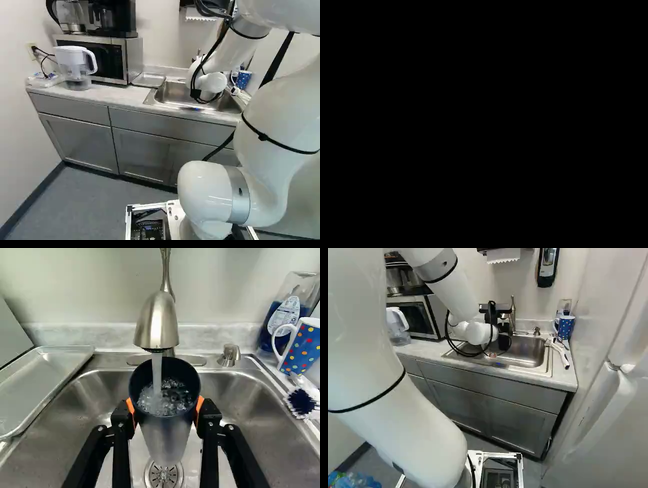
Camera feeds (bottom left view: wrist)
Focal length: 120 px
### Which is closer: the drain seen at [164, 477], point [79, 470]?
point [79, 470]

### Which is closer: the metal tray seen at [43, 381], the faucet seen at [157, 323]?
the faucet

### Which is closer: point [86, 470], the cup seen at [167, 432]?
point [86, 470]

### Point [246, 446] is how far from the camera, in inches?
approximately 4.0 in

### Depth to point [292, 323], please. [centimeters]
approximately 31.1 cm

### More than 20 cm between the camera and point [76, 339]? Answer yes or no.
yes

